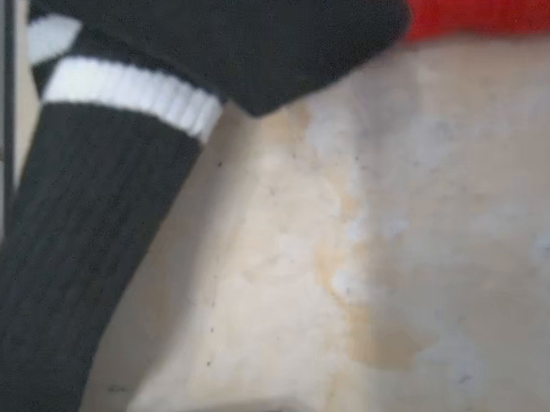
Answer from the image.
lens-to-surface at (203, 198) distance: 4 in
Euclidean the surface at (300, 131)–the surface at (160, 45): 2 in
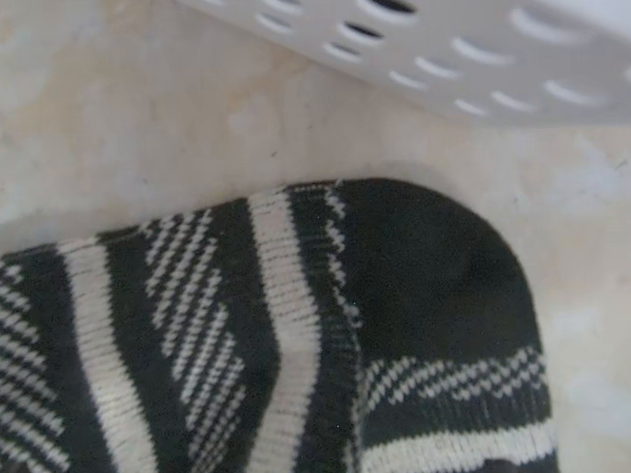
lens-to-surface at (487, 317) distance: 5 in
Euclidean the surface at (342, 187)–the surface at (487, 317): 2 in
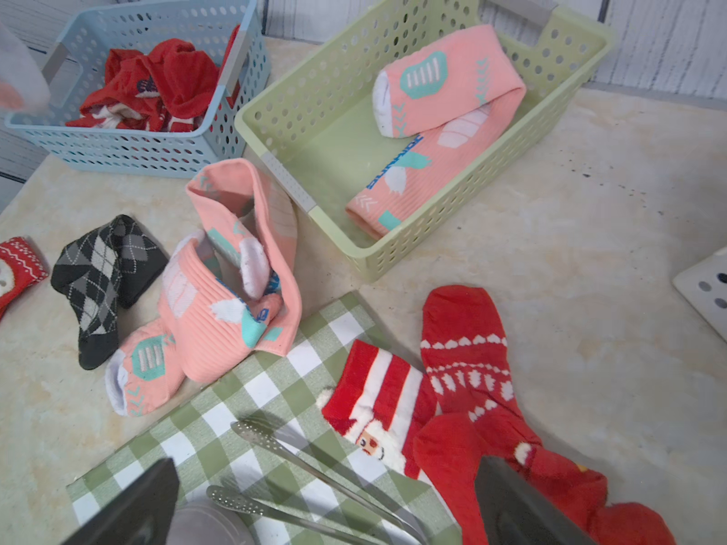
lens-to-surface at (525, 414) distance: 10 in
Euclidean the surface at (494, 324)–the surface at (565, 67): 10 in
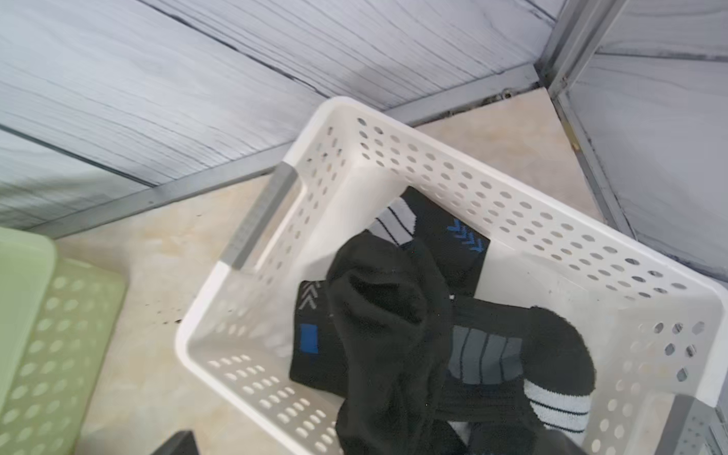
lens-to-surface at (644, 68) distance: 11 in
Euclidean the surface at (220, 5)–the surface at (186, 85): 3 in
